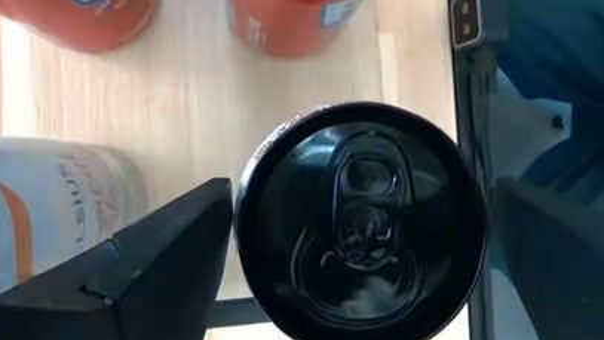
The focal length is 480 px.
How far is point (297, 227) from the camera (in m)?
0.104
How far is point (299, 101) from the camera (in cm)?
26.1
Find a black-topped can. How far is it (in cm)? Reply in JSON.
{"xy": [358, 254], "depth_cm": 10.4}
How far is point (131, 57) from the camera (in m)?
0.251
